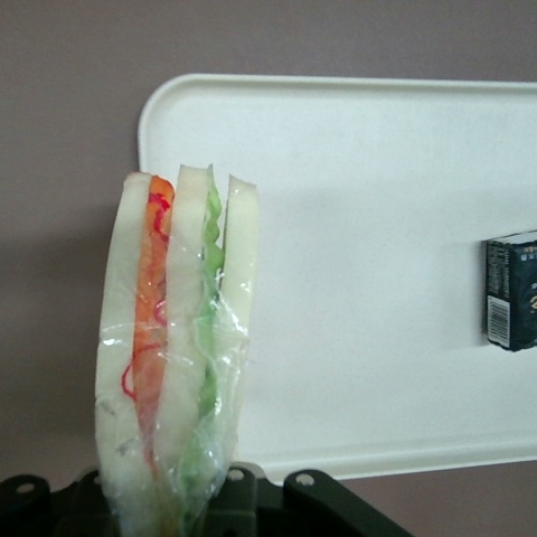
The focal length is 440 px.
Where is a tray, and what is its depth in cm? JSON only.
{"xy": [386, 179], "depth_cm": 28.0}
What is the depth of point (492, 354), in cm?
31.7
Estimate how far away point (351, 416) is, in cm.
31.2
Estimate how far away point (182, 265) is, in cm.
11.7
